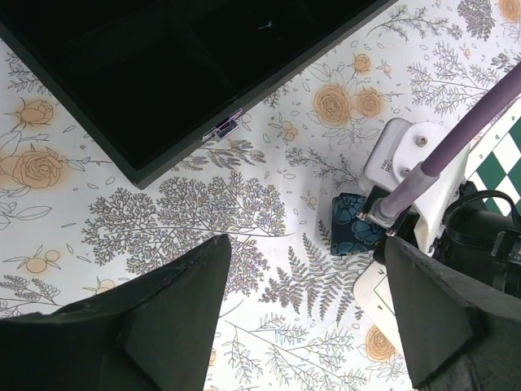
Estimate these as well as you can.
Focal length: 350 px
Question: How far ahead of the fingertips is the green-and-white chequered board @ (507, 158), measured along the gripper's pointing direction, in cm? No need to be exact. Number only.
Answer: 23

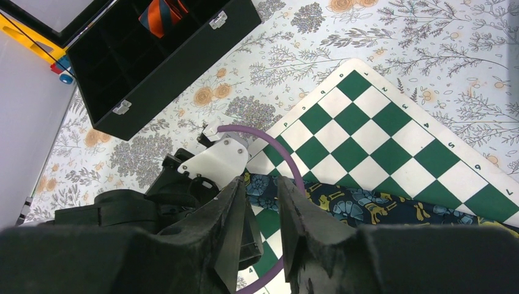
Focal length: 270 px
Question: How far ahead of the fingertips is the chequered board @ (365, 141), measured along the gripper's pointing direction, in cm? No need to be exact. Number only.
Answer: 16

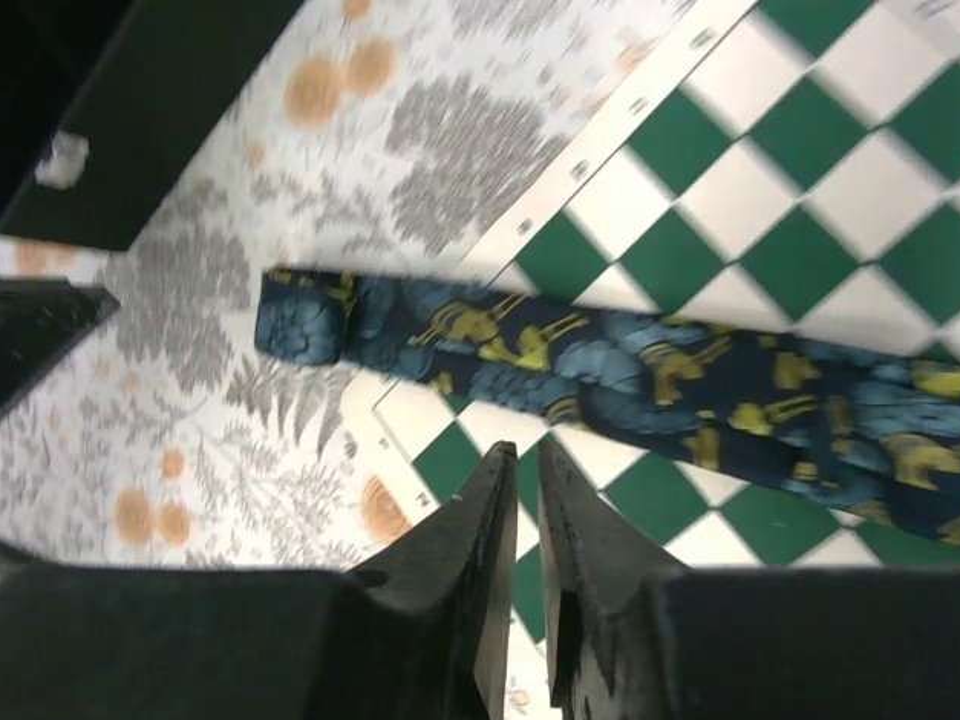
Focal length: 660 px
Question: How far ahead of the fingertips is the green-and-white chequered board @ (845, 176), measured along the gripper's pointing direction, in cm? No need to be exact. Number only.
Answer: 15

